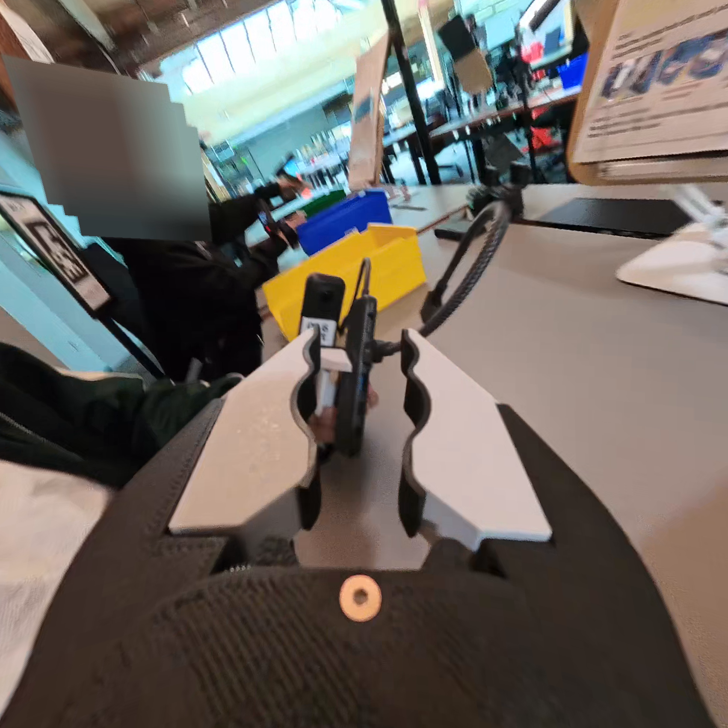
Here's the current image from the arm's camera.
Pixel <256, 10>: more than 220 cm from the lens or not?
Options: Yes | No
Yes
For my depth test, please say which of the blue bin at <343, 216> and the hub at <354, 394> is the farther object.
Options: the blue bin | the hub
the blue bin
how far the hub at <354, 394> from the blue bin at <343, 216>
Options: 88.4 cm | 151.4 cm
88.4 cm
Pick the farther one: pixel <659, 224> or pixel <318, 238>.
Options: pixel <318, 238> | pixel <659, 224>
pixel <318, 238>
i need the depth for pixel <141, 353>
Options: 96.7 cm | 184.1 cm
96.7 cm
From where the camera is, is pixel <48, 20> the more distant one compared to pixel <571, 108>?
Options: No | Yes
Yes
